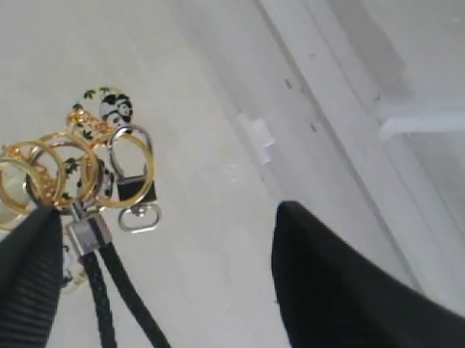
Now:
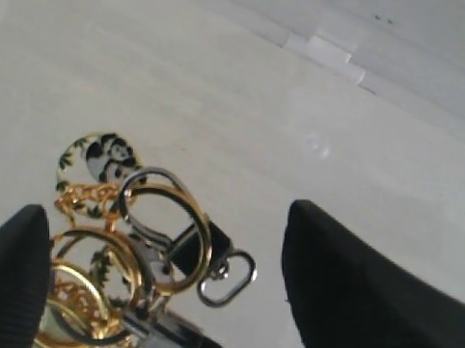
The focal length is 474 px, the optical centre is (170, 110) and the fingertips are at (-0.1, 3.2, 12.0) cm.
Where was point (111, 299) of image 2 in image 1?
[63, 191]
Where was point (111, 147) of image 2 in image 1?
[121, 103]
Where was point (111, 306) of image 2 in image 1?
[61, 194]
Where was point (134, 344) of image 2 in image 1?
[65, 224]
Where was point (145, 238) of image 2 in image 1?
[111, 165]
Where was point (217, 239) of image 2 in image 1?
[150, 192]
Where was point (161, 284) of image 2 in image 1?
[102, 198]
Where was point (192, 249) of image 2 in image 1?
[132, 188]
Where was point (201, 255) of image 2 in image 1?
[136, 195]
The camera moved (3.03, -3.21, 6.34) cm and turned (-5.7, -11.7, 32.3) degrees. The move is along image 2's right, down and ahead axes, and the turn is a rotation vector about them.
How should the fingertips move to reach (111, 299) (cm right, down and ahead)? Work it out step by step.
Same point in image 1: (63, 191)
Lens distortion: small
With the camera's turn undone = (63, 191) rotated by (5.7, 11.7, -32.3) degrees = (202, 161)
Shift in y = 161 - 299 = -138 px
Pixels from centre = 161 - 110 = 51 px
Depth = (focal length × move down - pixels from centre × move ahead) / shift = (474 × (-3.21) - 51 × 6.34) / (-138) = (-1521.54 - 323.34) / (-138) = -1844.88 / (-138) = 13.4 cm
Right of the camera = (x - centre x) × depth / focal length = (111 - 170) × 13.4 / 474 = -1.7 cm
Down from the camera = (y - centre y) × depth / focal length = (299 - 110) × 13.4 / 474 = 5.3 cm
Offset = (right, down, depth) - fingertips = (-1.7, 5.3, 13.4) - (-0.1, 3.2, 12.0) = (-1.6, 2.1, 1.4) cm
Would the fingertips close on that exact spot? no
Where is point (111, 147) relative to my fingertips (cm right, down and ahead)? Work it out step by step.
Same point in image 1: (121, 103)
Lens distortion: small
With the camera's turn undone = (121, 103) rotated by (5.7, 11.7, -32.3) degrees = (204, 59)
Shift in x = 204 - 111 = 93 px
Pixels from centre = 204 - 170 = 34 px
Depth = (focal length × move right - pixels from centre × move ahead) / shift = (474 × 3.03 - 34 × 6.34) / 93 = (1436.22 - 215.56) / 93 = 1220.66 / 93 = 13.1 cm
Right of the camera = (x - centre x) × depth / focal length = (111 - 170) × 13.1 / 474 = -1.6 cm
Down from the camera = (y - centre y) × depth / focal length = (147 - 110) × 13.1 / 474 = 1.0 cm
Offset = (right, down, depth) - fingertips = (-1.6, 1.0, 13.1) - (-0.1, 3.2, 12.0) = (-1.5, -2.2, 1.1) cm
Would the fingertips close on that exact spot? no
